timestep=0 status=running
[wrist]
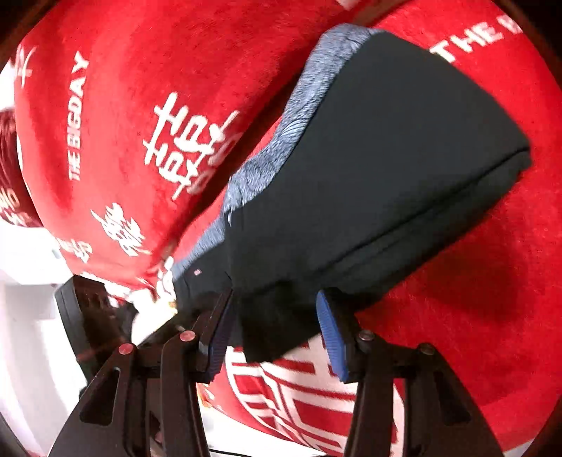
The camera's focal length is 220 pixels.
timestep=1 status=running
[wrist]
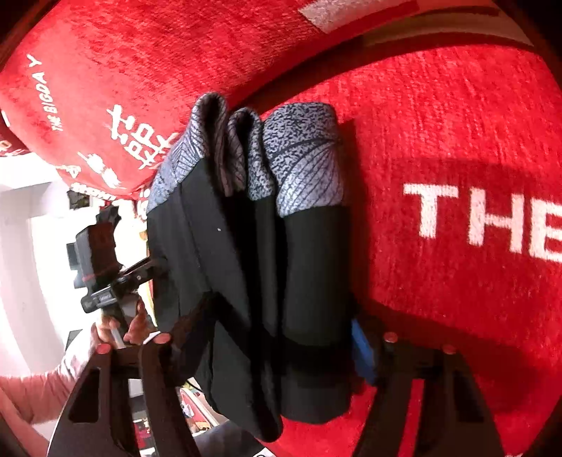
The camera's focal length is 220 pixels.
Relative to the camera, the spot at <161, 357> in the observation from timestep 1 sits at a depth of 2.5 in.
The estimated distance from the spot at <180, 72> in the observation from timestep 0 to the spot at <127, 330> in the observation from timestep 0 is 50.3 in.
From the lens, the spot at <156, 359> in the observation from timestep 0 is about 2.5 in away.
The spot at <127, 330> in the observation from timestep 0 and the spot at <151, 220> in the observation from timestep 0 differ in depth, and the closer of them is the spot at <151, 220> in the observation from timestep 0.
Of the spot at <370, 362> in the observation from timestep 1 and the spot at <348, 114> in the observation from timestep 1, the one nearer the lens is the spot at <370, 362> in the observation from timestep 1.
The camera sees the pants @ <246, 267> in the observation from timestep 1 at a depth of 3.7 in.
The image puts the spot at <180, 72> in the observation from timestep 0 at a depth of 6.7 in.
